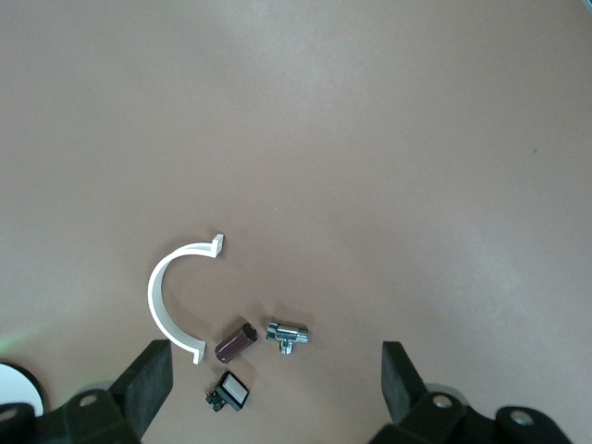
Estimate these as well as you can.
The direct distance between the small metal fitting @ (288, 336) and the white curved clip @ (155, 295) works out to 20.1 cm.
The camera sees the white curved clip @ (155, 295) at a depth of 52.0 cm.
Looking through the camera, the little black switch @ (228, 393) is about 52.4 cm away.
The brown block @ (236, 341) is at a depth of 50.9 cm.
